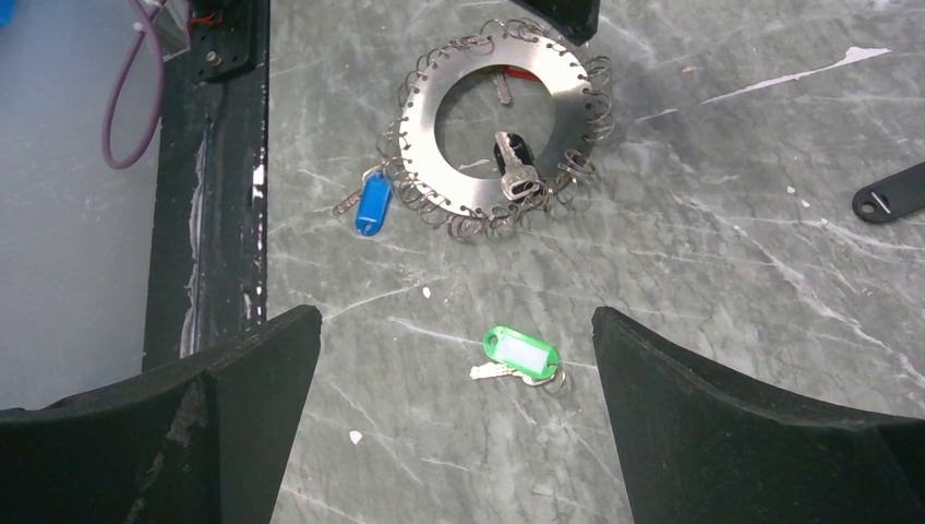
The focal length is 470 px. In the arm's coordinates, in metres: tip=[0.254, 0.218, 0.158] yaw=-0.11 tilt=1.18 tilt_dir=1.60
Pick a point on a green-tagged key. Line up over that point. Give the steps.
Green-tagged key: pixel (521, 352)
Where the gripper would land: (539, 356)
Error right in the image ≈ -0.010 m
Error up in the image ≈ 0.003 m
Image right, in the arm's axes = (cos(yaw), sin(yaw)) = (cos(-0.11), sin(-0.11)) = (0.994, -0.110)
Image up, in the arm's axes = (-sin(yaw), cos(yaw)) = (0.110, 0.994)
Move = error right × image right + error up × image up = -0.010 × (0.994, -0.110) + 0.003 × (0.110, 0.994) = (-0.010, 0.004) m
New position = tip + move = (0.254, 0.218) + (-0.010, 0.004) = (0.244, 0.222) m
Distance to move = √((-0.010)² + 0.004²) = 0.011 m
Lined up already (within 0.02 m)? 0.011 < 0.02, so yes
